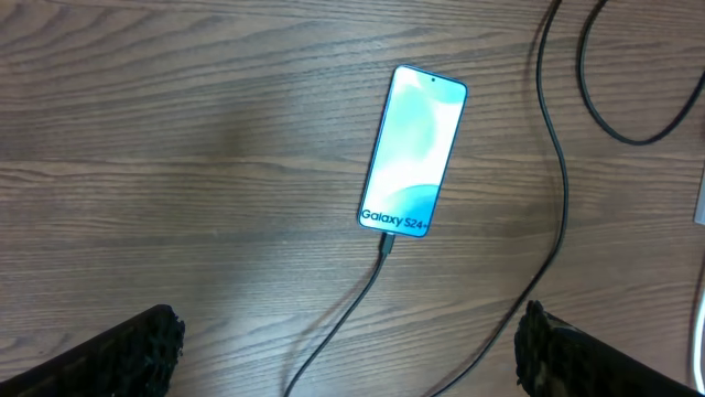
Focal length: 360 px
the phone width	75 millimeters
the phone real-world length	158 millimeters
